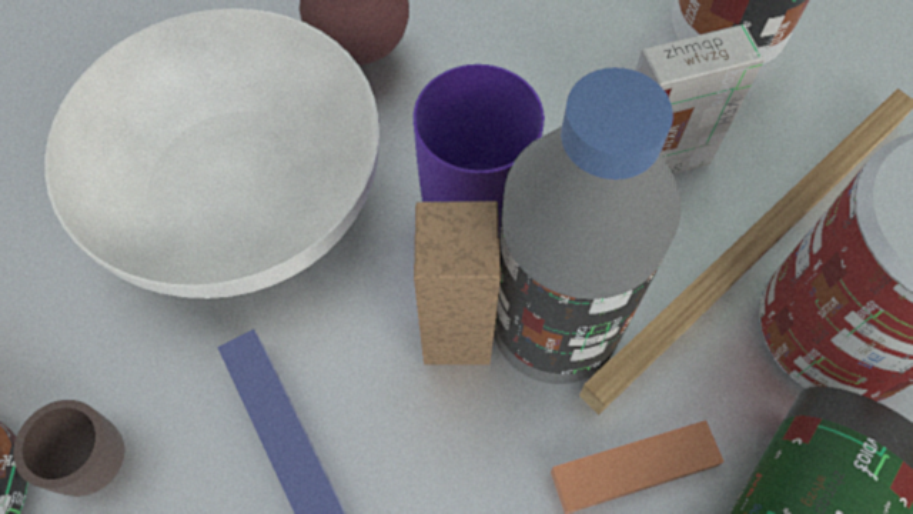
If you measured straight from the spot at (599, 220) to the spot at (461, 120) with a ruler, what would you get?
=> Approximately 6 in.
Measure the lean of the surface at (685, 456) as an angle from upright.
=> Approximately 90 deg.
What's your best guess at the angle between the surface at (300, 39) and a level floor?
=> Approximately 80 deg.
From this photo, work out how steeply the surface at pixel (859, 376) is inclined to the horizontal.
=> Approximately 90 deg.
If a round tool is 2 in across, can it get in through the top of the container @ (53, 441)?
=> No.
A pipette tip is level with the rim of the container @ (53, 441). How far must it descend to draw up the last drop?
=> Approximately 1 in.
